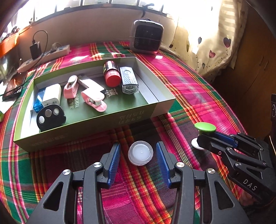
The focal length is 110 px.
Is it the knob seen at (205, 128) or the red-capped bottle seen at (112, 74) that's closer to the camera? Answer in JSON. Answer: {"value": "knob"}
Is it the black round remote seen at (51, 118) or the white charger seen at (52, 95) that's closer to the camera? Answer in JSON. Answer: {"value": "black round remote"}
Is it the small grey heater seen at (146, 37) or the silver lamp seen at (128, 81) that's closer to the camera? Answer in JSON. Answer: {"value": "silver lamp"}
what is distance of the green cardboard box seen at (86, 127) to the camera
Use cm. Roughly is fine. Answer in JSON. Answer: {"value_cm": 11}
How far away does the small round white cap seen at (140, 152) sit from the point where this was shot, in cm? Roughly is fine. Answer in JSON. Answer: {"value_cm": 11}
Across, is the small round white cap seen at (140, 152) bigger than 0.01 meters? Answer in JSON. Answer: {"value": true}
